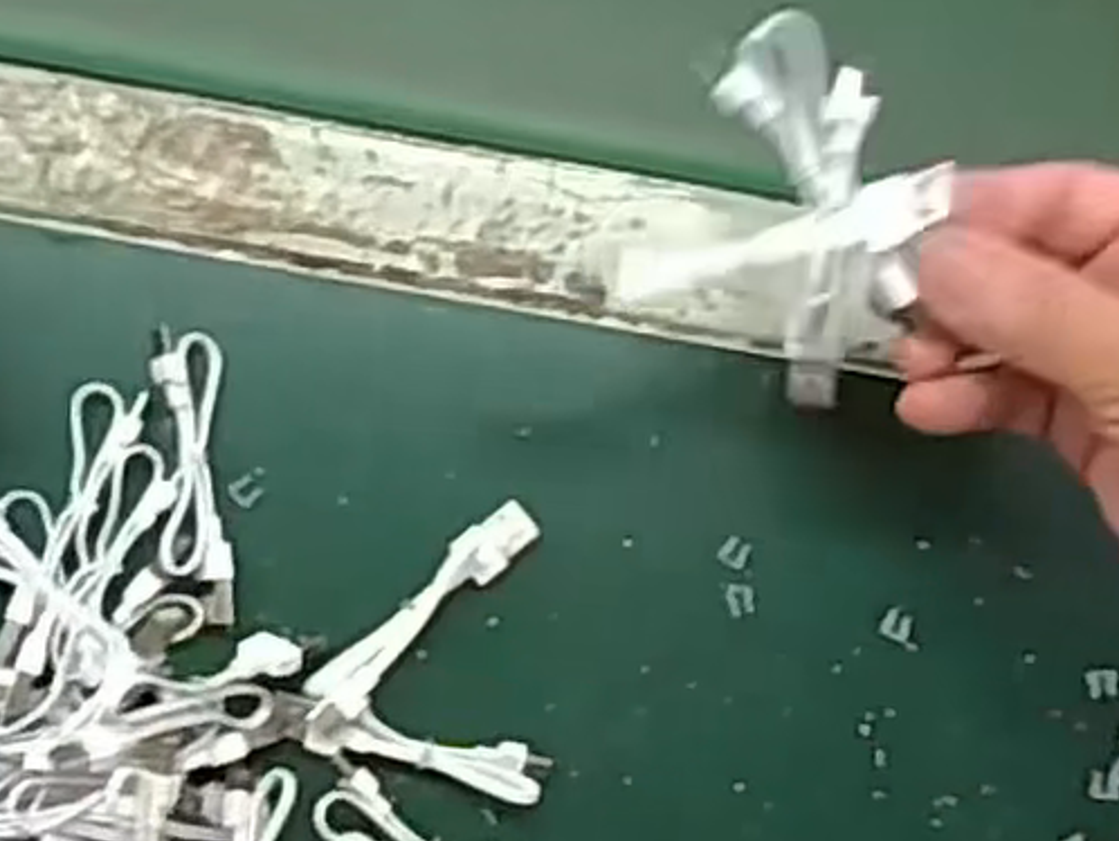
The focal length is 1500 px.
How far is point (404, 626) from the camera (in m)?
0.40
